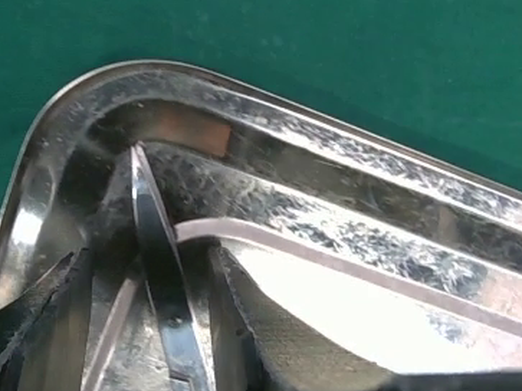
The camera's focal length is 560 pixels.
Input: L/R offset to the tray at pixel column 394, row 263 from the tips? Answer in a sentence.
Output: Taken left-right from the claw, the tray is located 2.6 in to the right.
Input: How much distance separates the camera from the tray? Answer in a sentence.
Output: The distance from the camera to the tray comes out to 6.1 in.
